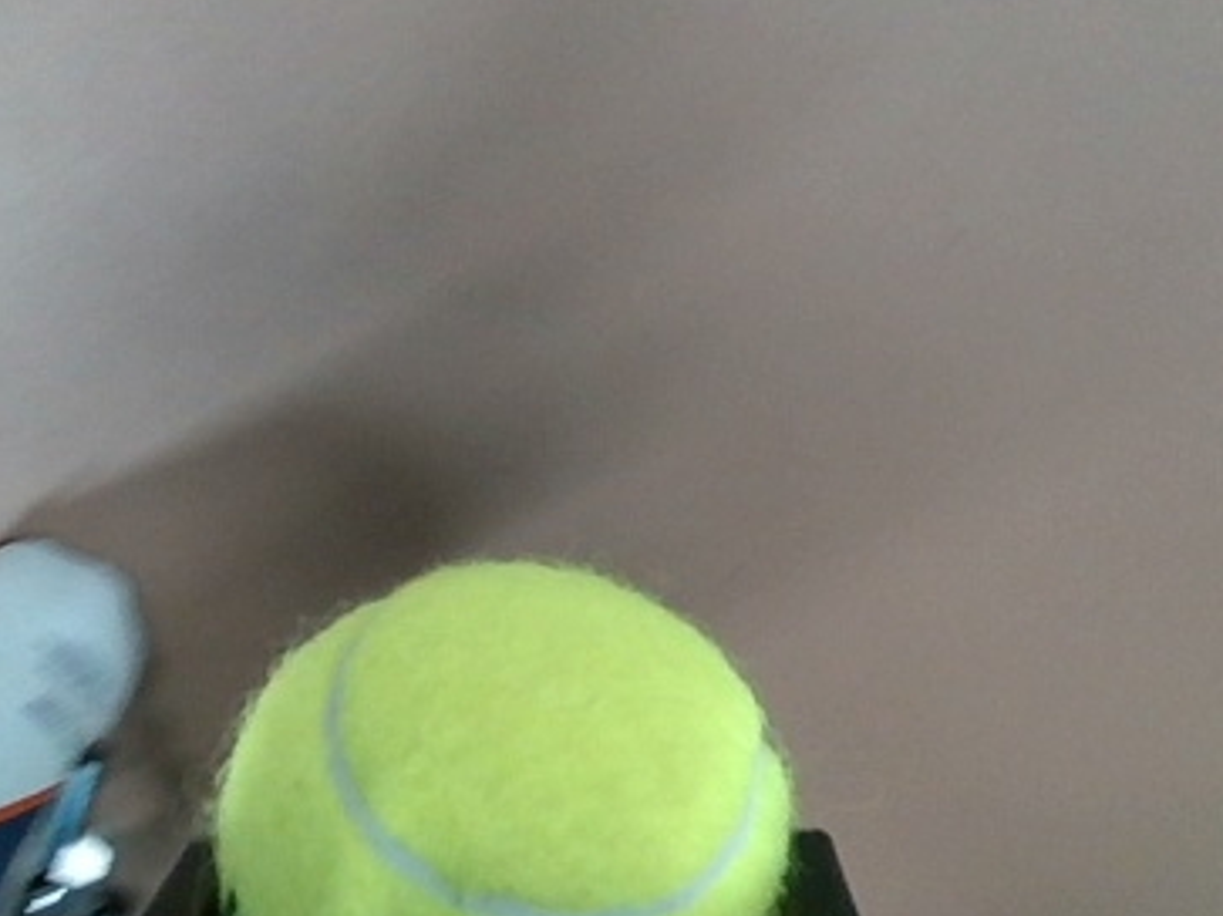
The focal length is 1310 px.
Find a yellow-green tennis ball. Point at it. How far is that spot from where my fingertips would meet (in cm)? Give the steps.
Where the fingertips would meet: pixel (507, 884), depth ≈ 16.4 cm
Yellow-green tennis ball: pixel (507, 809), depth ≈ 12.6 cm
Ahead = object depth - fingertip depth = 12.6 - 16.4 = -3.8 cm
Right of the fingertips ≈ 0.2 cm
Down from the fingertips ≈ -2.1 cm
Distance = √(ahead² + right² + down²) = √((-3.8)² + 0.2² + (-2.1)²) = 4.3 cm
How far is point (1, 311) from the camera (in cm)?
41.2
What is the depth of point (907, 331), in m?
0.400
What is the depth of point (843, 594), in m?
0.450
